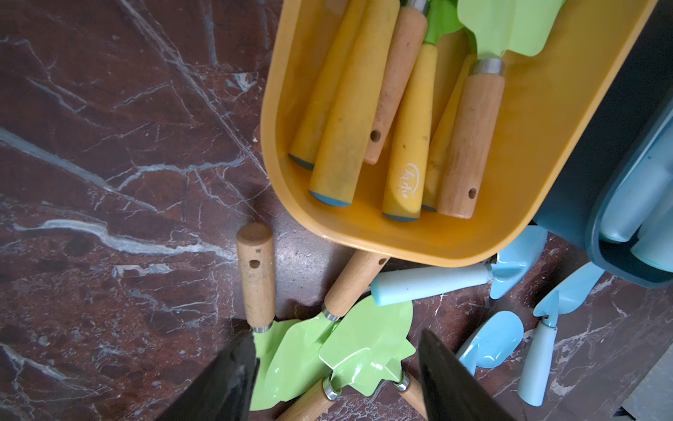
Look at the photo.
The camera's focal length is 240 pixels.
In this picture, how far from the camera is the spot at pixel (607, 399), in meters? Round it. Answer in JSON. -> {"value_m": 0.42}
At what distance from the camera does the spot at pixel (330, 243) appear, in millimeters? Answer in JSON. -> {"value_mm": 197}
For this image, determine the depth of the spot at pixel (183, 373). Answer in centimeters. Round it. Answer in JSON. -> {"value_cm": 21}
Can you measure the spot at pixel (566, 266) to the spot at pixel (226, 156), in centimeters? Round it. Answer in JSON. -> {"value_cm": 37}
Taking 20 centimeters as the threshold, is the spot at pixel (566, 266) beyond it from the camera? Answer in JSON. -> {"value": true}
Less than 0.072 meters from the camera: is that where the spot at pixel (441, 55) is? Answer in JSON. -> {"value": false}
